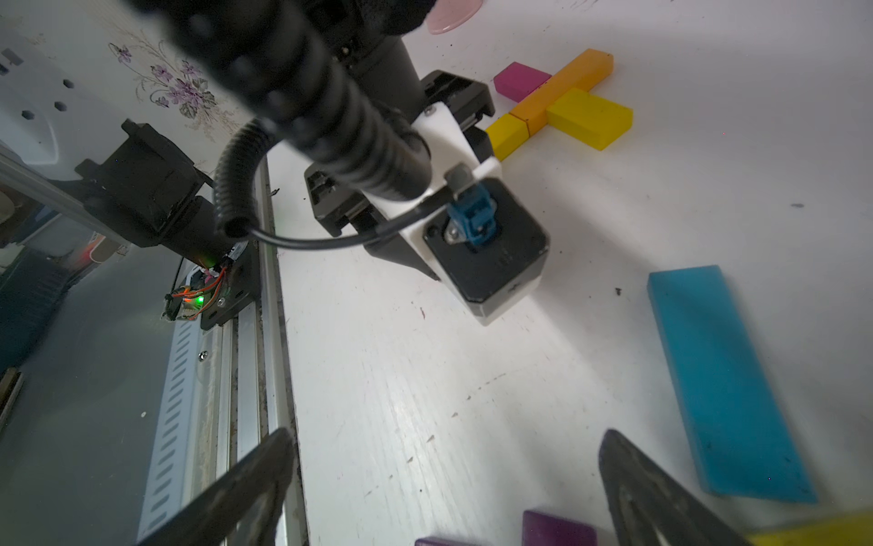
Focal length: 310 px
<question>How far is the short yellow block located at (x=508, y=135) from where the fingertips are? Report lengths in mm.</question>
<answer>About 239 millimetres.</answer>
<question>To aim straight at the long orange block located at (x=562, y=85), how far up or down in the end effector's frame should the gripper travel? Report lengths in mm.</question>
<answer>Up 104 millimetres.</answer>
<question>Is the pink block located at (x=521, y=79) left or right of the robot hand?</question>
<answer>Right.</answer>
<question>Forward gap along the gripper's pointing direction between gripper tips and the long orange block located at (x=562, y=85)? Report lengths in mm.</question>
<answer>About 244 millimetres.</answer>
<question>find the forward offset of the pink block located at (x=521, y=79) from the fingertips along the tool axis
Report lengths in mm.</question>
<answer>About 283 millimetres.</answer>
<question>The long orange block located at (x=562, y=85) is to the right of the end effector, true?</question>
<answer>Yes.</answer>
